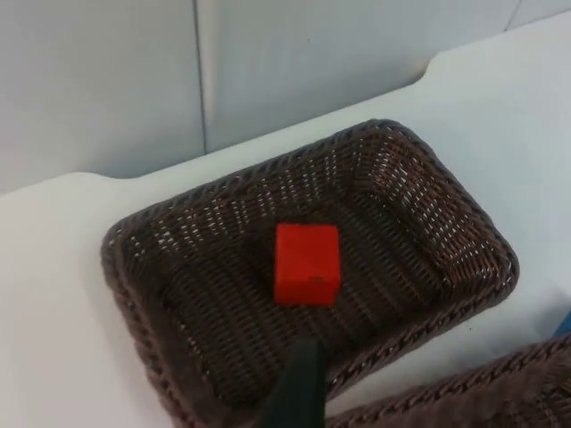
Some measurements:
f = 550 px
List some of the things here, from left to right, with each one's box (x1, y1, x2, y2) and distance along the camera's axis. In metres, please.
brown wicker basket: [102, 120, 518, 427], 0.461 m
red cube: [275, 224, 341, 306], 0.413 m
brown wicker basket: [327, 334, 571, 428], 0.426 m

